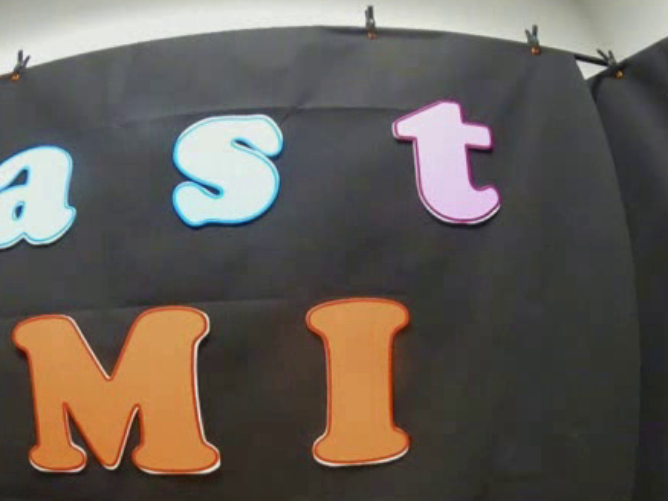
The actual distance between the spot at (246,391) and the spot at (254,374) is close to 3 cm.
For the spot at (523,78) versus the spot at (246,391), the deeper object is the spot at (523,78).
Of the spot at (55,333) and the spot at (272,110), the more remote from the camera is the spot at (272,110).
